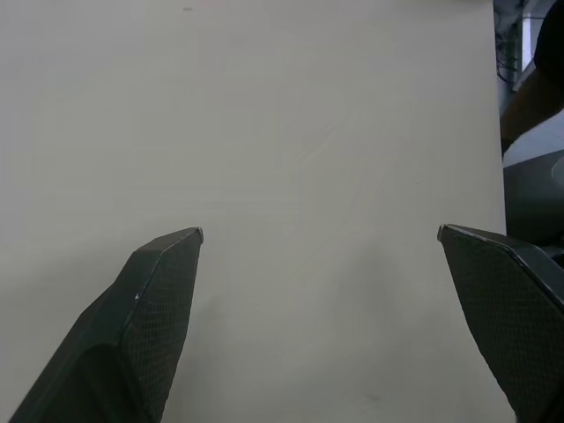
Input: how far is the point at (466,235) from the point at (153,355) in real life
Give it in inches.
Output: Around 3.0 inches.
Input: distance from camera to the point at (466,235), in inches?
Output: Around 3.4 inches.
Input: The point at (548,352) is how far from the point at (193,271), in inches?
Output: Around 3.1 inches.
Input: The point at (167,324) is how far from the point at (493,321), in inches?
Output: Around 2.7 inches.
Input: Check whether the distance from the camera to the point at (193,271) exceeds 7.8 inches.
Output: No.
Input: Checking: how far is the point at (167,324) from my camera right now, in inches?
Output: Around 2.8 inches.
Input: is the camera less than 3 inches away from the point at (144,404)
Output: Yes.
